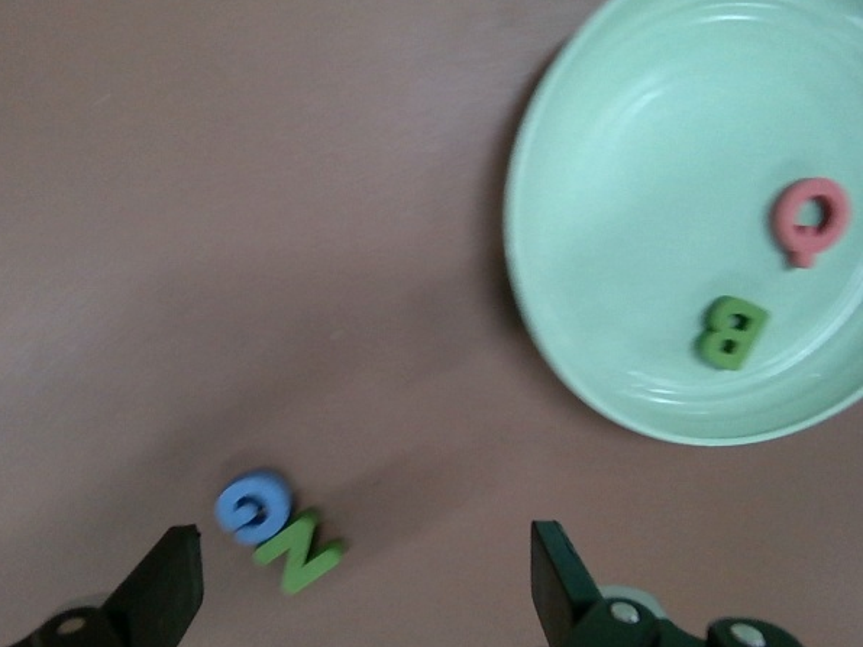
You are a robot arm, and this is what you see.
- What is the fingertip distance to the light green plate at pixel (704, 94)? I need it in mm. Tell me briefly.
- Looks like 221 mm.
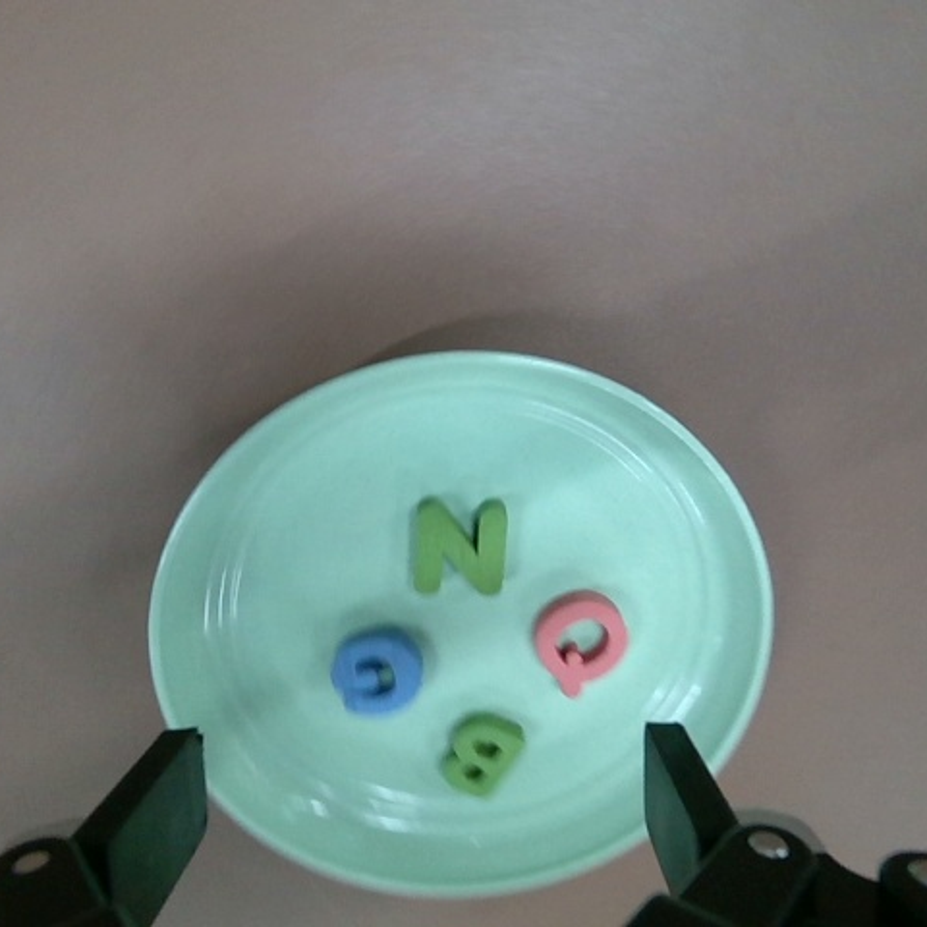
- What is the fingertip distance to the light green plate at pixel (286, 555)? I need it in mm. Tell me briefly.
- Looks like 103 mm.
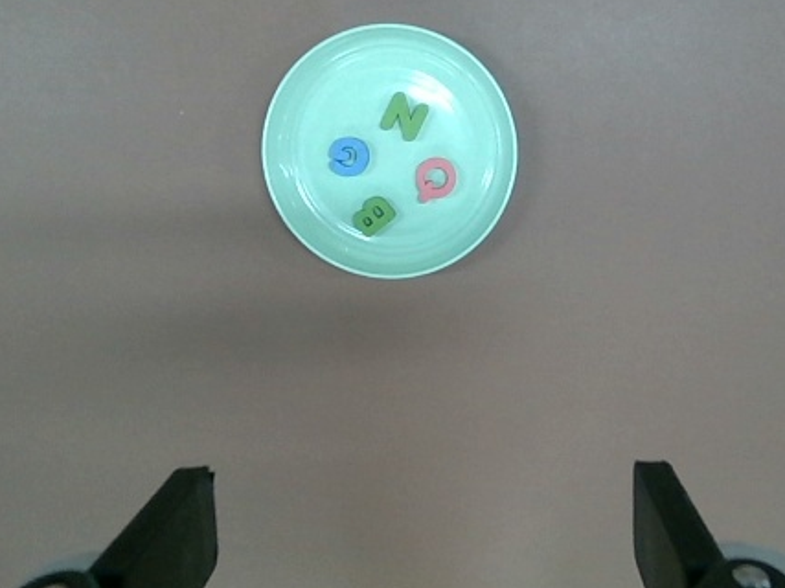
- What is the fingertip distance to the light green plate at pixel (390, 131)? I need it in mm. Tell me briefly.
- Looks like 431 mm.
